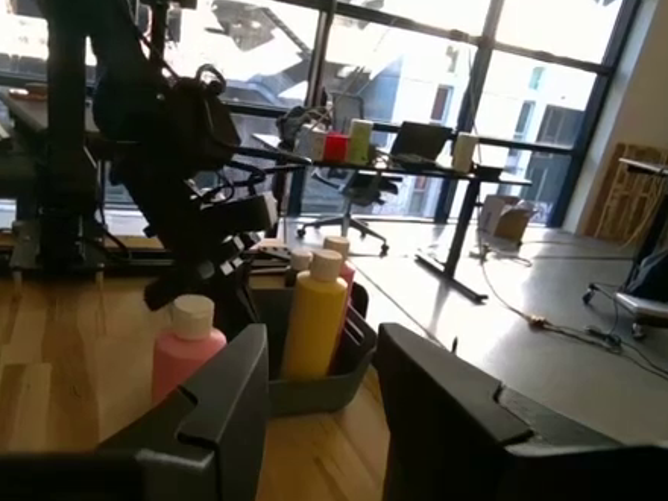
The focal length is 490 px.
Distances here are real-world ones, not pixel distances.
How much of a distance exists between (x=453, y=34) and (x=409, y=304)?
2381 mm

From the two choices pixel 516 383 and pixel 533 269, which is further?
pixel 533 269

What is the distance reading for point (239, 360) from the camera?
3.25 inches

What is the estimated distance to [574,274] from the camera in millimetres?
4131

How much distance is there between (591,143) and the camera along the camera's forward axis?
516.2 cm

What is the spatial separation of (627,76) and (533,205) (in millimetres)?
1409

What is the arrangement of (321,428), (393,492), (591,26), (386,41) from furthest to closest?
(591,26) → (386,41) → (321,428) → (393,492)

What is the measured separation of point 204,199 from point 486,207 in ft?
15.06

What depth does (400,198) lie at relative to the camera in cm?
442.9

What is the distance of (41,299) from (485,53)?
431.9 centimetres

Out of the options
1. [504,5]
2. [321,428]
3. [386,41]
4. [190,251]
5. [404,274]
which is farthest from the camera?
[504,5]

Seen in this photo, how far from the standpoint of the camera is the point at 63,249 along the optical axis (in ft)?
2.15

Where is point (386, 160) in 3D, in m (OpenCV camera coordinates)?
(0.275, -0.489, 2.710)

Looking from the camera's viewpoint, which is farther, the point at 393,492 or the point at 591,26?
the point at 591,26

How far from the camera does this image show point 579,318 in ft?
10.63

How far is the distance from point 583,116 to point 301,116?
11.909ft

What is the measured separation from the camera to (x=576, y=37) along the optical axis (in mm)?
4673

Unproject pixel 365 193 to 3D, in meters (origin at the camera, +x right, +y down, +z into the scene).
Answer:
(0.209, -0.401, 3.514)

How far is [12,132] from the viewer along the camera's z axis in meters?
1.04

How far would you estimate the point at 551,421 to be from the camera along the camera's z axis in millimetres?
67

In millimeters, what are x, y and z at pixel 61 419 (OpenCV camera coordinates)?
(-243, 151, 411)

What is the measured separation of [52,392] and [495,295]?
318.3cm

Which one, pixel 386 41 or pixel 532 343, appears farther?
pixel 386 41
